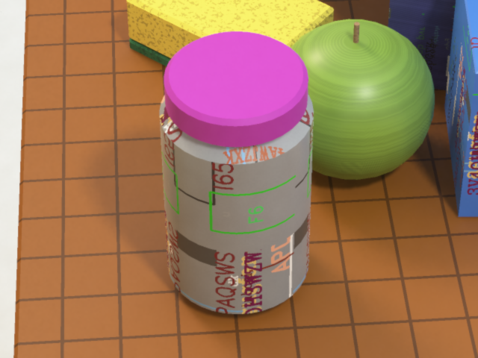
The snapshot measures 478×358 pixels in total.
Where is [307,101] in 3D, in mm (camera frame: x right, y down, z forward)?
(27, -31, 669)

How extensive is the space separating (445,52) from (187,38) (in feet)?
0.414

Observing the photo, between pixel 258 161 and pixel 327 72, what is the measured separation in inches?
3.90

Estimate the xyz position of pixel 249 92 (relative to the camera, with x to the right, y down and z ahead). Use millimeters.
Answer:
(4, -34, 656)

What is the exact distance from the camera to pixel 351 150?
74.5cm

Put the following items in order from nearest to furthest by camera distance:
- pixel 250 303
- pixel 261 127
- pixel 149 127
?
pixel 261 127 < pixel 250 303 < pixel 149 127

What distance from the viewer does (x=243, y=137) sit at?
649mm

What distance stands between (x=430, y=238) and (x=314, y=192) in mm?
60

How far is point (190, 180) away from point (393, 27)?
18.4 centimetres

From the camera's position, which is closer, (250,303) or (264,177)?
(264,177)

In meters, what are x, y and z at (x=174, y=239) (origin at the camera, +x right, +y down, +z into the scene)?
(-0.027, 0.026, 0.707)

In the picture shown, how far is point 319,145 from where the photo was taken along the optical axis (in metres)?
0.748

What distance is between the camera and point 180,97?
2.146 ft

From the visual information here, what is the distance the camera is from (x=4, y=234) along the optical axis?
2020mm

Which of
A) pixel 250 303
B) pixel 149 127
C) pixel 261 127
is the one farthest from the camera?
pixel 149 127

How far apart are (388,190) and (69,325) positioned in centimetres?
16.5

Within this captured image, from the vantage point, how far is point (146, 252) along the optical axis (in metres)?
0.752

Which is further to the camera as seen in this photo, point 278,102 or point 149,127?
point 149,127

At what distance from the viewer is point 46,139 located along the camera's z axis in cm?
80.6

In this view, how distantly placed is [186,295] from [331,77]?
0.116 metres

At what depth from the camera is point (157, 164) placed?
2.603ft

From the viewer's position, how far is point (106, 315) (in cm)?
72.6
